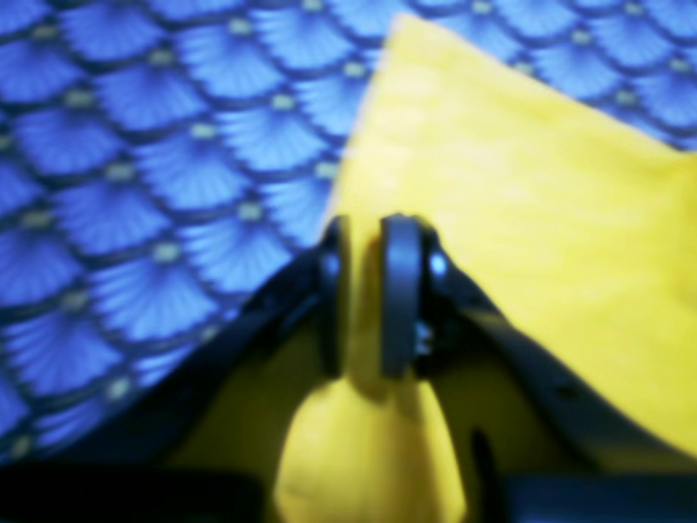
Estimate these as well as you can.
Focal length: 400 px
How far away does point x=536, y=391 sit from the point where this was shot? 0.058 m
In terms of distance from the camera, does point x=244, y=356 exceed point x=641, y=107? Reply YES or NO. NO
depth from camera for point x=393, y=239 0.093 m
distance from point x=641, y=107 to point x=259, y=113? 0.139 m
how far point x=207, y=115 from point x=536, y=391 0.121 m
